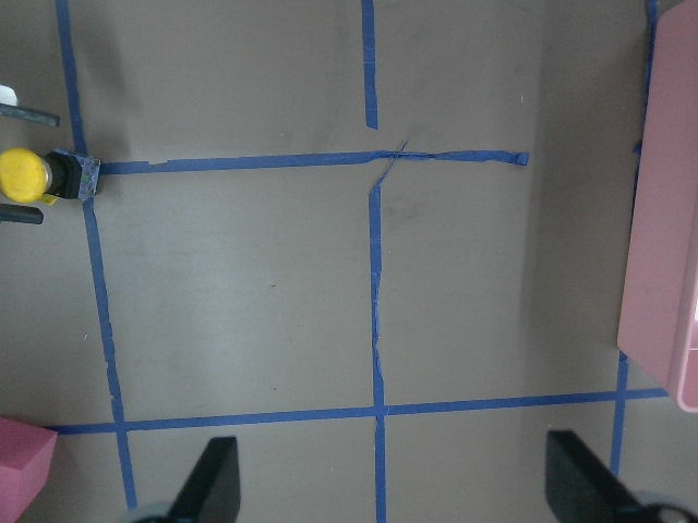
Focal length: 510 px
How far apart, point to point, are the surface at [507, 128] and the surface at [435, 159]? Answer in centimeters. 6.7cm
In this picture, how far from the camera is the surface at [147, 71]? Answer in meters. 0.409m
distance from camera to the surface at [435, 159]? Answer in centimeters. 43.5cm
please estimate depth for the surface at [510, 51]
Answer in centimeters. 42.0cm
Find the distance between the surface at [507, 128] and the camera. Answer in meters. 0.433m
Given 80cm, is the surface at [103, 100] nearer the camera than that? yes
